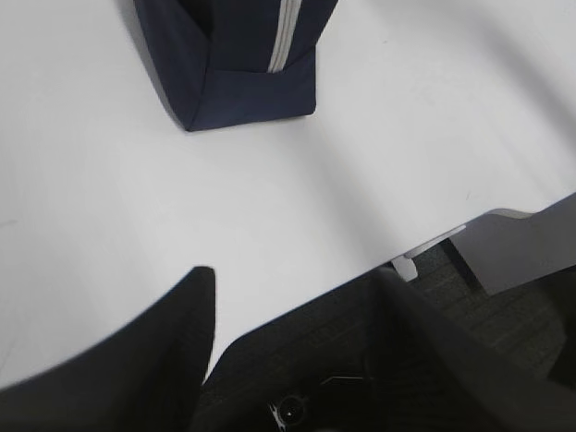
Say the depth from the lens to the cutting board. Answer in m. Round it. cutting board not found
